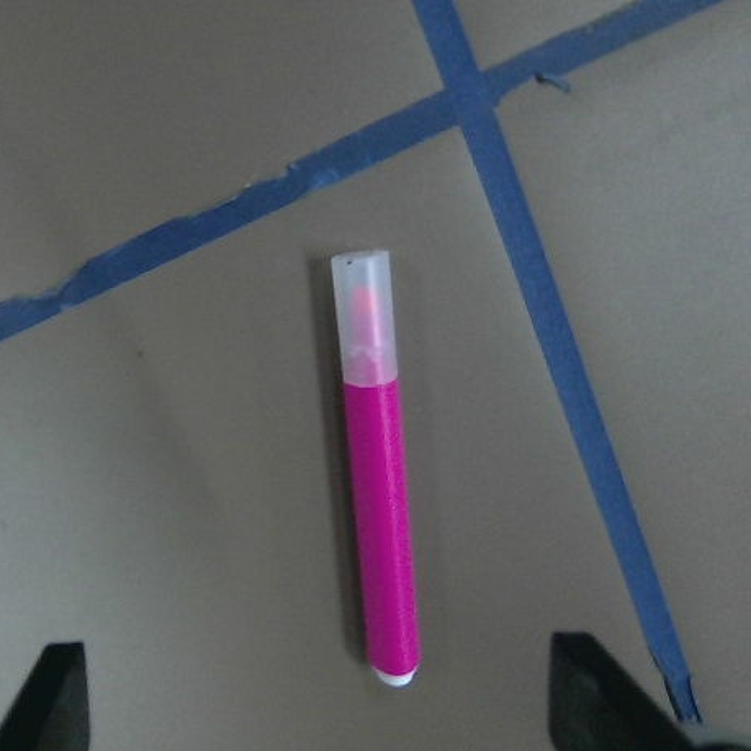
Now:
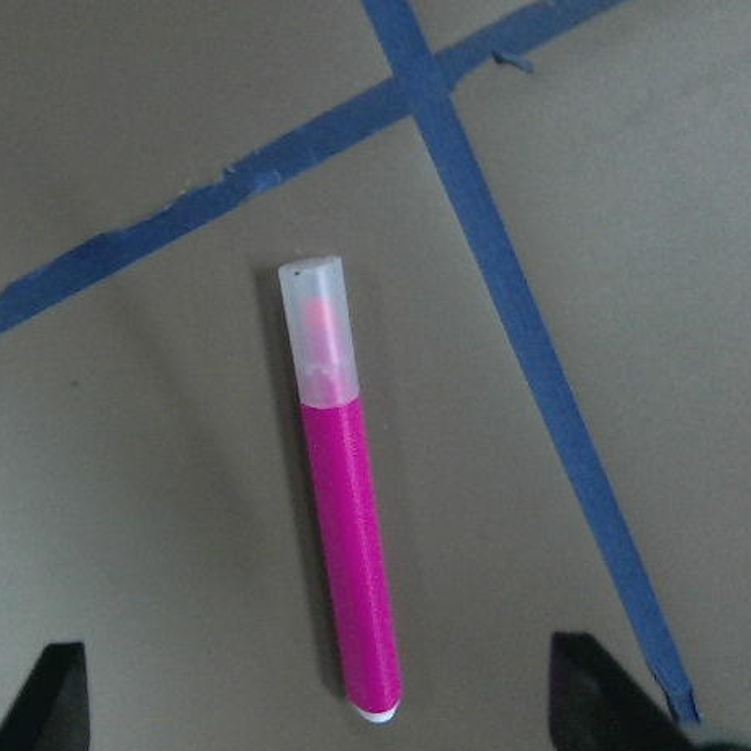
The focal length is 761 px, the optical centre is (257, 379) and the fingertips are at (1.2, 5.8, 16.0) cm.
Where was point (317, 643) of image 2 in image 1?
[343, 607]
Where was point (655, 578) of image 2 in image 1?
[659, 566]
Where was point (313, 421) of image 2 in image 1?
[354, 398]
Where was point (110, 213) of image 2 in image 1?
[183, 201]
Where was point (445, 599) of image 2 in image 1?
[465, 574]
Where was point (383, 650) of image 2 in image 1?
[405, 615]
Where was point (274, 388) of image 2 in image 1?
[319, 367]
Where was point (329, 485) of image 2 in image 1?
[365, 459]
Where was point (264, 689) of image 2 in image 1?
[290, 649]
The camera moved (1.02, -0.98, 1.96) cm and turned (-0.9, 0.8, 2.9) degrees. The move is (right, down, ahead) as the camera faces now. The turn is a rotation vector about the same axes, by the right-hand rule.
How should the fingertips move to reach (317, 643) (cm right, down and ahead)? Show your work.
Match in image 1: (343, 607)
Lens distortion: small
Corrected for the turn = (343, 607) rotated by (0.9, -0.8, -2.9) degrees = (343, 589)
Disparity in y = 589 - 643 = -54 px
Pixels from centre = 589 - 379 = 210 px
Depth = (focal length · move down - pixels from centre · move ahead) / disparity = (761 · (-0.98) - 210 · 1.96) / (-54) = (-745.78 - 411.6) / (-54) = -1157.38 / (-54) = 21.4 cm
Right of the camera = (x - centre x) · depth / focal length = (317 - 257) · 21.4 / 761 = 1.7 cm
Down from the camera = (y - centre y) · depth / focal length = (643 - 379) · 21.4 / 761 = 7.4 cm
Offset = (right, down, depth) - fingertips = (1.7, 7.4, 21.4) - (1.2, 5.8, 16.0) = (0.5, 1.6, 5.4) cm
Would closing now pinch that exact spot? no
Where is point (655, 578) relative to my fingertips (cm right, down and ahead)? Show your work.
Match in image 1: (659, 566)
Lens distortion: small
Corrected for the turn = (659, 566) rotated by (0.9, -0.8, -2.9) degrees = (653, 532)
Disparity in y = 532 - 578 = -46 px
Pixels from centre = 532 - 379 = 153 px
Depth = (focal length · move down - pixels from centre · move ahead) / disparity = (761 · (-0.98) - 153 · 1.96) / (-46) = (-745.78 - 299.88) / (-46) = -1045.66 / (-46) = 22.7 cm
Right of the camera = (x - centre x) · depth / focal length = (655 - 257) · 22.7 / 761 = 11.9 cm
Down from the camera = (y - centre y) · depth / focal length = (578 - 379) · 22.7 / 761 = 5.9 cm
Offset = (right, down, depth) - fingertips = (11.9, 5.9, 22.7) - (1.2, 5.8, 16.0) = (10.7, 0.1, 6.7) cm
Would closing now pinch that exact spot? no
